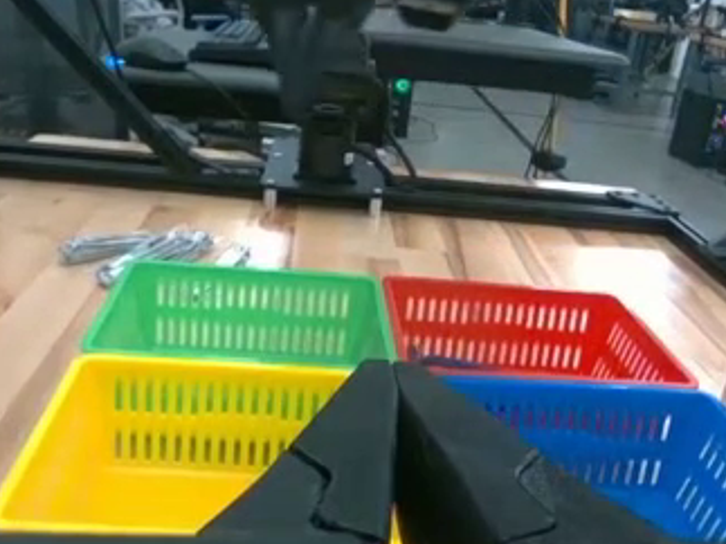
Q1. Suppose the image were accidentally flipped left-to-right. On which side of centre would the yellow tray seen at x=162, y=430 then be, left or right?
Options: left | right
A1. right

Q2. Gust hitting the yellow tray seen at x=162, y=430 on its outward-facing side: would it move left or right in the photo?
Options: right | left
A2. right

